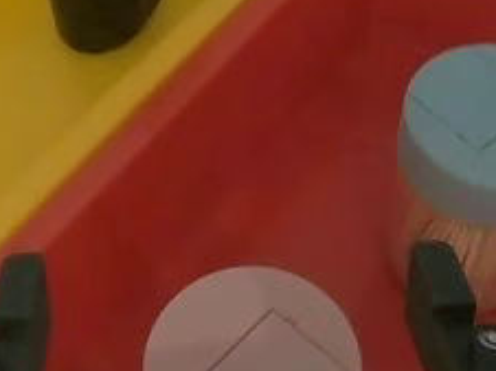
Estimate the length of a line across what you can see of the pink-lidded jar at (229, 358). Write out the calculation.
True size ≈ 5.3 cm
Edges: (143, 360), (360, 357)
Size in the image = √((360 − 143)² + (360 − 357)²) = 217 px
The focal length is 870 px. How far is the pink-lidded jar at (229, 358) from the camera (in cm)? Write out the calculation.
Depth = focal length × true size ÷ size in the image = 870 × 5.3 ÷ 217 = 21.2 cm
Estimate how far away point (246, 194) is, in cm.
34.6
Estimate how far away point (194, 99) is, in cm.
29.7
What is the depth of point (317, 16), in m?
0.35
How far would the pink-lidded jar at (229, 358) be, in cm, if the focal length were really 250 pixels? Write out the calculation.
Depth = focal length × true size ÷ size in the image = 250 × 5.3 ÷ 217 = 6.1 cm
